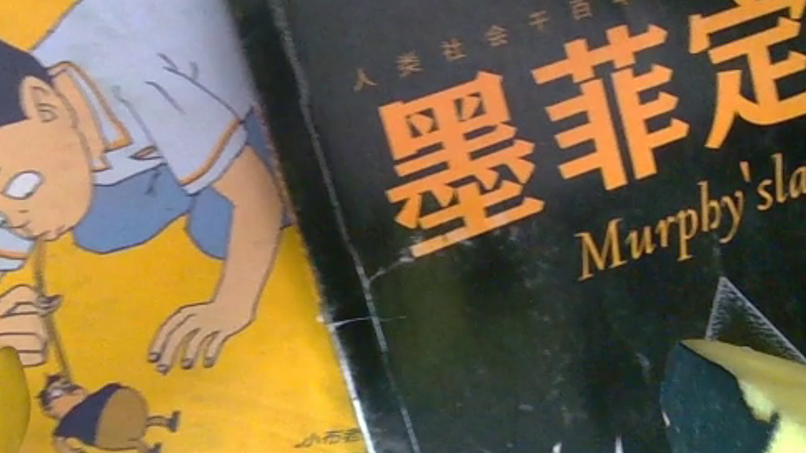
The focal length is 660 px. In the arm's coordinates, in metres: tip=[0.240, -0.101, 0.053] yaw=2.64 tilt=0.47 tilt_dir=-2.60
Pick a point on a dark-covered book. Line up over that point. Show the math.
Dark-covered book: pixel (563, 79)
Going straight down, the gripper lands at: (308, 323)
Offset right in the picture ≈ 0.043 m
Offset up in the picture ≈ 0.042 m
Picture right, in the arm's axes = (cos(yaw), sin(yaw)) = (cos(2.64), sin(2.64)) = (-0.877, 0.481)
Picture up, in the arm's axes = (-sin(yaw), cos(yaw)) = (-0.481, -0.877)
Move = offset right · picture right + offset up · picture up = 0.043 · (-0.877, 0.481) + 0.042 · (-0.481, -0.877) = (-0.058, -0.016) m
Target = tip + move = (0.240, -0.101) + (-0.058, -0.016) = (0.182, -0.117) m
Distance to move = √((-0.058)² + (-0.016)²) = 0.060 m
Lined up to begin with (within 0.02 m)? 0.060 ≥ 0.02, so no
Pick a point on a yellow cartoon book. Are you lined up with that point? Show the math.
Yellow cartoon book: pixel (45, 184)
Going straight down, the gripper lands at: (308, 323)
Offset right in the picture ≈ -0.044 m
Offset up in the picture ≈ 0.026 m
Picture right, in the arm's axes = (cos(yaw), sin(yaw)) = (cos(2.64), sin(2.64)) = (-0.877, 0.481)
Picture up, in the arm's axes = (-sin(yaw), cos(yaw)) = (-0.481, -0.877)
Move = offset right · picture right + offset up · picture up = -0.044 · (-0.877, 0.481) + 0.026 · (-0.481, -0.877) = (0.026, -0.044) m
Target = tip + move = (0.240, -0.101) + (0.026, -0.044) = (0.266, -0.145) m
Distance to move = √(0.026² + (-0.044)²) = 0.051 m
Lined up (within 0.02 m)? 0.051 ≥ 0.02, so no
